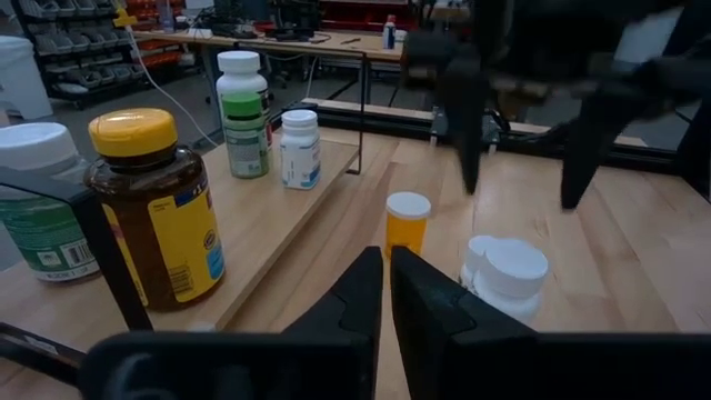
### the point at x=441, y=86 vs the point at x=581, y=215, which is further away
the point at x=581, y=215

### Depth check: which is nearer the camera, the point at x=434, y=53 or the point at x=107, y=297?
the point at x=434, y=53

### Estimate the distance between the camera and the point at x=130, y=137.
~8.2 in

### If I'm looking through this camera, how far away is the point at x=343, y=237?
~16.9 in

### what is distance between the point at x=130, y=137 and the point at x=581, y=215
~20.6 in

